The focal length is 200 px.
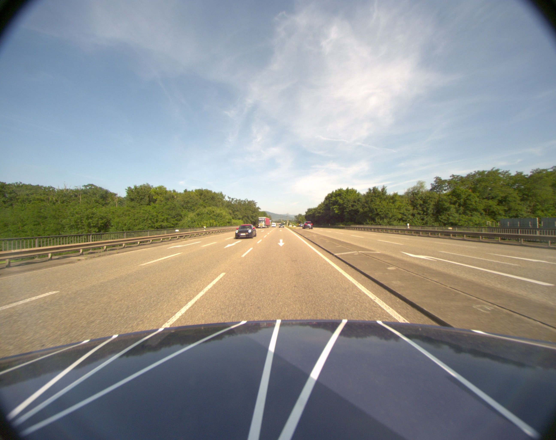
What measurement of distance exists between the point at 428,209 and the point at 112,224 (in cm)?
7701

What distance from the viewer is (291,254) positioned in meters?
9.86

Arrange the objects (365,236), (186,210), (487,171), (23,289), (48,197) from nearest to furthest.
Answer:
1. (23,289)
2. (365,236)
3. (487,171)
4. (186,210)
5. (48,197)

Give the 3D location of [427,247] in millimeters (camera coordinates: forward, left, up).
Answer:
(11800, -8954, -1545)

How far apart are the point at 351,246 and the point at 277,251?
429 centimetres

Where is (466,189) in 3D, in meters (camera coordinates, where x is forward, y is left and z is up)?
(40.91, -39.24, 6.84)

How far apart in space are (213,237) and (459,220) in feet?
159

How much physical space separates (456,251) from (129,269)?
1571cm

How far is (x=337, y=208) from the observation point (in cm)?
5835

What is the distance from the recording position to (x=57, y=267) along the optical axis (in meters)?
8.14

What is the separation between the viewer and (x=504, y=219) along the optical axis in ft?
113

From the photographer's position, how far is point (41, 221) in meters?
48.2

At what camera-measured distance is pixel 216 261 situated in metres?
8.66

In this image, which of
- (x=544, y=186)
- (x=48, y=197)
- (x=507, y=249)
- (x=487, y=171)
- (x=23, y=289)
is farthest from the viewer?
(x=48, y=197)

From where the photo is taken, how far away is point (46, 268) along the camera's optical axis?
7897mm

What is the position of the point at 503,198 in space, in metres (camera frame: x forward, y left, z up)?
(42.77, -49.27, 5.10)

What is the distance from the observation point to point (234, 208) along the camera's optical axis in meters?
67.1

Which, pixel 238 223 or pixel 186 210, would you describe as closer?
pixel 238 223

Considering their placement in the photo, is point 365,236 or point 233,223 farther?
point 233,223

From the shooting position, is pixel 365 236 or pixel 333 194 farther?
pixel 333 194

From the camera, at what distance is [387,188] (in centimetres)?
4412

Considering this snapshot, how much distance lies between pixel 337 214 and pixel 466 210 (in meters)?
29.1

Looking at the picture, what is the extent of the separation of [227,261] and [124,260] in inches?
210
